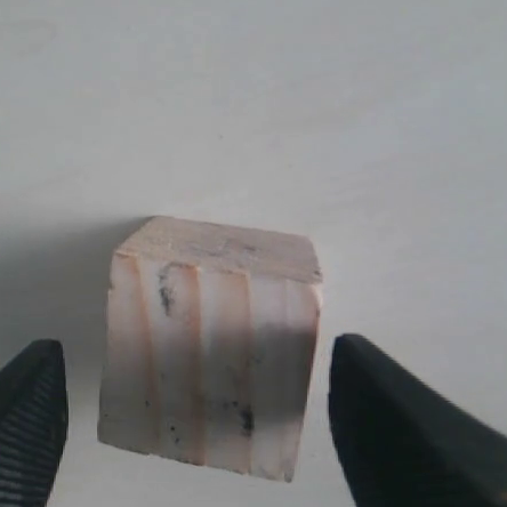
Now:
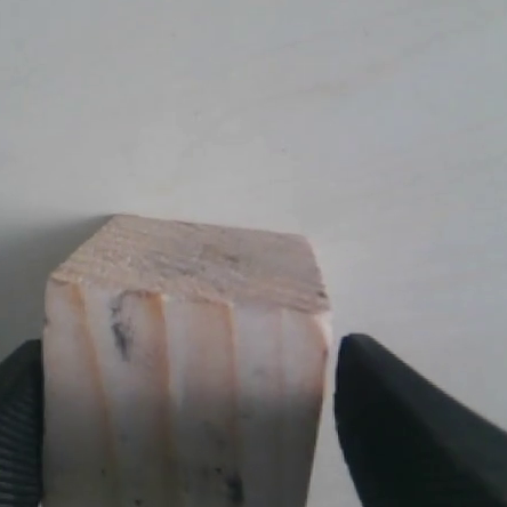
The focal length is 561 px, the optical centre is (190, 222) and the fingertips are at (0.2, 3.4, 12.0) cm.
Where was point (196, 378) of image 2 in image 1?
[220, 330]
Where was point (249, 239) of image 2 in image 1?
[263, 236]
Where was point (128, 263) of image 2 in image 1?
[170, 246]
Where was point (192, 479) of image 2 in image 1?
[214, 410]
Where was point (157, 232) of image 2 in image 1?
[189, 228]
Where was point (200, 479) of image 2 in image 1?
[221, 410]
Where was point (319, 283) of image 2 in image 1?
[316, 266]
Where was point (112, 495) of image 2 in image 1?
[153, 422]
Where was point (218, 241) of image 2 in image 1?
[238, 236]
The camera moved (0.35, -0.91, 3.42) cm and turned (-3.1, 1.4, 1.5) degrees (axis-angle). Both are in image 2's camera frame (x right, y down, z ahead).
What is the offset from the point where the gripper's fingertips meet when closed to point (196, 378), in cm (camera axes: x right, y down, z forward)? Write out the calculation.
Match in image 1: (220, 330)
Lens distortion: small
Without the rotation = (220, 330) rotated by (3.1, -1.4, -1.5) degrees = (208, 298)
Parallax in y = 298 - 378 = -80 px
Pixels from centre = 298 - 222 = 76 px
Depth = (focal length · move down - pixels from centre · move ahead) / parallax = (561 · (-0.91) - 76 · 3.42) / (-80) = (-510.51 - 259.92) / (-80) = -770.43 / (-80) = 9.6 cm
Right of the camera = (x - centre x) · depth / focal length = (196 - 190) · 9.6 / 561 = 0.1 cm
Down from the camera = (y - centre y) · depth / focal length = (378 - 222) · 9.6 / 561 = 2.7 cm
Offset = (right, down, depth) - fingertips = (0.1, 2.7, 9.6) - (0.2, 3.4, 12.0) = (-0.1, -0.7, -2.4) cm
Would closing now pinch that exact spot? maybe
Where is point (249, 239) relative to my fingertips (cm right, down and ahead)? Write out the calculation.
Match in image 1: (263, 236)
Lens distortion: small
Without the rotation = (263, 236) rotated by (3.1, -1.4, -1.5) degrees = (249, 204)
Parallax in y = 204 - 239 = -35 px
Pixels from centre = 204 - 222 = -18 px
Depth = (focal length · move down - pixels from centre · move ahead) / parallax = (561 · (-0.91) - (-18) · 3.42) / (-35) = (-510.51 - (-61.56)) / (-35) = -448.95 / (-35) = 12.8 cm
Right of the camera = (x - centre x) · depth / focal length = (249 - 190) · 12.8 / 561 = 1.3 cm
Down from the camera = (y - centre y) · depth / focal length = (239 - 222) · 12.8 / 561 = 0.4 cm
Offset = (right, down, depth) - fingertips = (1.3, 0.4, 12.8) - (0.2, 3.4, 12.0) = (1.1, -3.0, 0.8) cm
Would closing now pinch that exact spot? no
